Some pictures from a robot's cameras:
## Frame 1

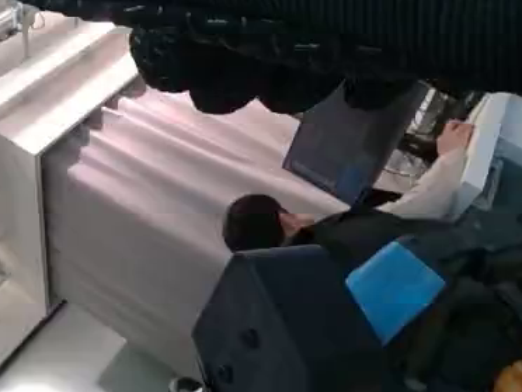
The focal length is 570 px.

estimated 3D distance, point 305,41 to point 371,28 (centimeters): 1
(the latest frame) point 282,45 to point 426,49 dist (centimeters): 2
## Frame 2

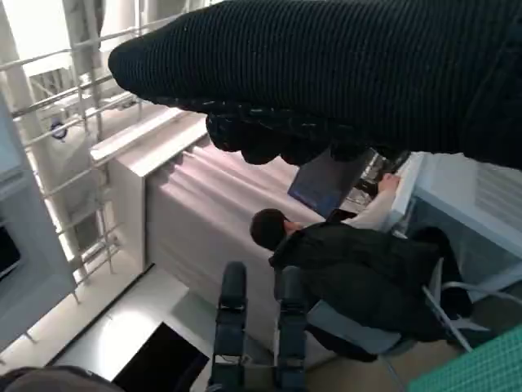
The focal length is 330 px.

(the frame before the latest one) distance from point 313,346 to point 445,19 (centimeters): 10
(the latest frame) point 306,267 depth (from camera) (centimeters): 105
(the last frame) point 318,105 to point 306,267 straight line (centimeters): 103
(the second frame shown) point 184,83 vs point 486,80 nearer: point 486,80
